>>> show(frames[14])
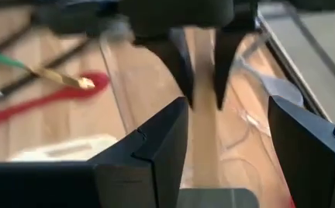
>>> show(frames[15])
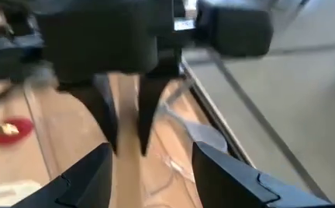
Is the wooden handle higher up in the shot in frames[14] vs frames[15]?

yes

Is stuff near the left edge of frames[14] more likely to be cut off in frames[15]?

yes

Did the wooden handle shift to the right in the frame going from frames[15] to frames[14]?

yes

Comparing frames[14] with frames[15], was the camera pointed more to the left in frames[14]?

yes

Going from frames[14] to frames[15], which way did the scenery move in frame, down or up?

down

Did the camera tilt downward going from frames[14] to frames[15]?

no

